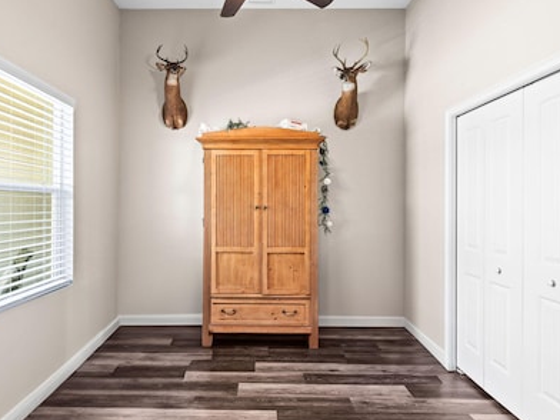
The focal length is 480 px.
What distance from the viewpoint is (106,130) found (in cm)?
410

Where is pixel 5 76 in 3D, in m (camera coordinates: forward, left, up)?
(2.44, 1.46, 0.71)

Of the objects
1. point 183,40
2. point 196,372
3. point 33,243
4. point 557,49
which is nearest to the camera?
point 557,49

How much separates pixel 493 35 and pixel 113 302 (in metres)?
3.71

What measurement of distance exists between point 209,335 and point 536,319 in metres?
2.45

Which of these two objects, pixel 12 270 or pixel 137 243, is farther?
pixel 137 243

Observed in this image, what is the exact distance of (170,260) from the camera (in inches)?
180

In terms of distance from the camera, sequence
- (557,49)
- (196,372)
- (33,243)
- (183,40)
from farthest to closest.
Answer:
(183,40)
(196,372)
(33,243)
(557,49)

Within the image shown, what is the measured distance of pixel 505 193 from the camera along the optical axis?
2895 millimetres

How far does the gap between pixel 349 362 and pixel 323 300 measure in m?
1.03

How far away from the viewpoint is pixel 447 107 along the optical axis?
11.7 feet

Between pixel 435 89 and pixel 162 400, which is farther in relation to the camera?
pixel 435 89

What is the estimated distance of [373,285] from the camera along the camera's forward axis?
4667mm

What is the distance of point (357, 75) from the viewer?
4.58 meters

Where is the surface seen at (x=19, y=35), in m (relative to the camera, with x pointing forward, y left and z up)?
(2.55, 1.45, 0.97)

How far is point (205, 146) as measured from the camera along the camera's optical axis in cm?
392

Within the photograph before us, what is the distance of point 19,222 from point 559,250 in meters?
2.84

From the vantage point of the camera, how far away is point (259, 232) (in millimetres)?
3946

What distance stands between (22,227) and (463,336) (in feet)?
9.86

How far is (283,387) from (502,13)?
2.63 m

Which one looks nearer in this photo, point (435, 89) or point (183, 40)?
point (435, 89)

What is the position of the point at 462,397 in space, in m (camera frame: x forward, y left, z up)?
(3.05, -1.13, -1.17)

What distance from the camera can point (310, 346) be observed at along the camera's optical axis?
3.99 meters
